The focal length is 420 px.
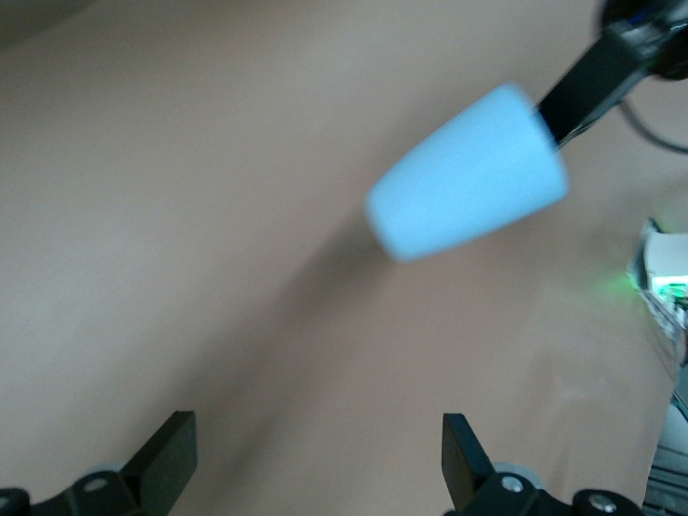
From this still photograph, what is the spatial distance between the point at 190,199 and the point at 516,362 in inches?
21.44

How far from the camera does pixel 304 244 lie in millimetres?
516

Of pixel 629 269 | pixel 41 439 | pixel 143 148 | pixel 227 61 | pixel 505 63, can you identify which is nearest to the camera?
pixel 41 439

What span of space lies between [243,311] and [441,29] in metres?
0.573

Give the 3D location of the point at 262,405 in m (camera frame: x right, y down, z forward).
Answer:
(-0.094, 0.160, 0.464)

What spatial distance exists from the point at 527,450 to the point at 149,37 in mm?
771

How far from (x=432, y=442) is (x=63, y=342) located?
0.455 meters

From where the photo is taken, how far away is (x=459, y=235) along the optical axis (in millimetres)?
349

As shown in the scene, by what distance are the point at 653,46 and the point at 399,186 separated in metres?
0.237

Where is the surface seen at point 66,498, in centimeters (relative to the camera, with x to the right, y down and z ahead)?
(-6.8, 5.7, 10.0)

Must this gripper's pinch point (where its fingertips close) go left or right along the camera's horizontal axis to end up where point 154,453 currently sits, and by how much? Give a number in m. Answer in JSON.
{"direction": "left", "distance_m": 0.046}

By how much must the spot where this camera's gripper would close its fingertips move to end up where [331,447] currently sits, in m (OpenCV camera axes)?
(-0.008, 0.159, 0.331)

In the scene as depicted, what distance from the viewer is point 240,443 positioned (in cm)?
44.6

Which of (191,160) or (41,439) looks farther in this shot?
(191,160)

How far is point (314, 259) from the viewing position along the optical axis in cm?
52.0

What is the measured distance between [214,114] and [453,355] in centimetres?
45.3

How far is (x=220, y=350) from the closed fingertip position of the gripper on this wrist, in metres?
0.315

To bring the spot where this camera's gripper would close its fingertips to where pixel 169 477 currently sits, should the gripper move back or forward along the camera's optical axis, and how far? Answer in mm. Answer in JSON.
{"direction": "back", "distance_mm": 36}

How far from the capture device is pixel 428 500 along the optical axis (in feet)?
1.805

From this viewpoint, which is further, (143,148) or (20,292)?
(143,148)

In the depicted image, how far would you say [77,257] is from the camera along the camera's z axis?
1.307 feet

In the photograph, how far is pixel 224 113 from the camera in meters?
0.490

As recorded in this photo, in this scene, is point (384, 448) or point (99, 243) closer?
point (99, 243)

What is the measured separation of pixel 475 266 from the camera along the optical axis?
0.655 metres

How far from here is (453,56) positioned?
70.3cm

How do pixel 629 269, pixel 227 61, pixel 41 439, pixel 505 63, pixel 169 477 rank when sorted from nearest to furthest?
pixel 169 477 → pixel 41 439 → pixel 227 61 → pixel 505 63 → pixel 629 269

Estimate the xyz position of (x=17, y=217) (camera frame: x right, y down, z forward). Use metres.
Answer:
(-0.304, -0.041, 0.380)
